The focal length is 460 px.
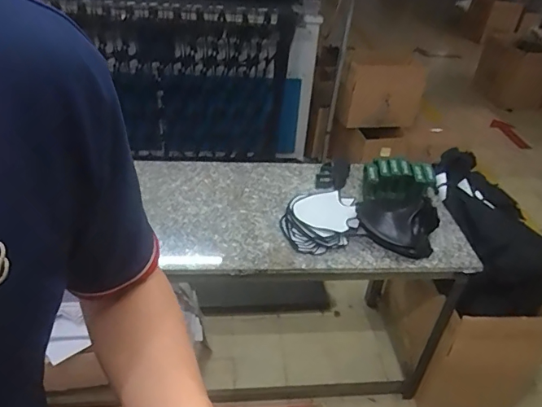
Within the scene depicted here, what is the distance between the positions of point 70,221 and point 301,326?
1757 millimetres

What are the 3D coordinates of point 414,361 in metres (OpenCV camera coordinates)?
(0.528, 0.582, 1.677)

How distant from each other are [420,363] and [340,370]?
31.4cm

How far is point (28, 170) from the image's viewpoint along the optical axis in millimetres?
228

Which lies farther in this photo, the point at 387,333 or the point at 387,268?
the point at 387,333

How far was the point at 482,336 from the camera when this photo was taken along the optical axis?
1399 millimetres

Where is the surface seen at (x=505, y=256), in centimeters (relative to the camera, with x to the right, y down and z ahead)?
(70.6, 16.0, 137.2)

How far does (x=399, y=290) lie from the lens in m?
1.833

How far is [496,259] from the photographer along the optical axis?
135.9 cm

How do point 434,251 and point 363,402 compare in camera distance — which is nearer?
point 434,251

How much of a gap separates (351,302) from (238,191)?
837mm

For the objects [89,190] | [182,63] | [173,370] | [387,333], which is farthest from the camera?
[182,63]

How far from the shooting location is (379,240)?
1.281 meters

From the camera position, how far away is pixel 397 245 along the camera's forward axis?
1.245 metres

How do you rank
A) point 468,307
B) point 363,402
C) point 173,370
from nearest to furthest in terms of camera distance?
point 173,370, point 468,307, point 363,402

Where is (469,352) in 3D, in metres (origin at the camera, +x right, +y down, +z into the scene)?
(0.615, 0.461, 1.416)

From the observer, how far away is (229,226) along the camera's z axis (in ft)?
4.325

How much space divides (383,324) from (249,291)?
1.882 feet

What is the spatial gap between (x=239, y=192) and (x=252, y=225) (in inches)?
6.87

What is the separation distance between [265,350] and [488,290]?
881 mm

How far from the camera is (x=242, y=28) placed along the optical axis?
6.827ft

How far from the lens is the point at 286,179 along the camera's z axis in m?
1.527

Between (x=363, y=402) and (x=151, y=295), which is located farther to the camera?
(x=363, y=402)
